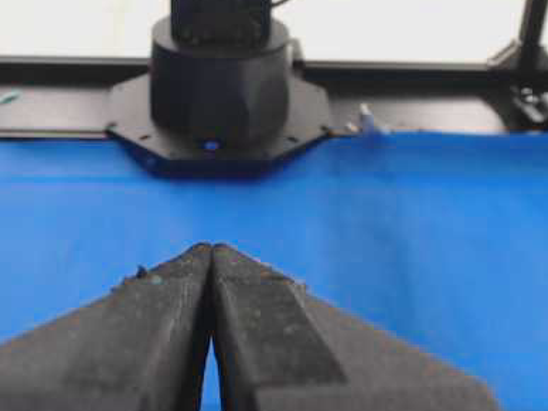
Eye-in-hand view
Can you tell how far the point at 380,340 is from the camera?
109mm

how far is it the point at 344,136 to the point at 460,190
111mm

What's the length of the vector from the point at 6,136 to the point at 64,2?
1790mm

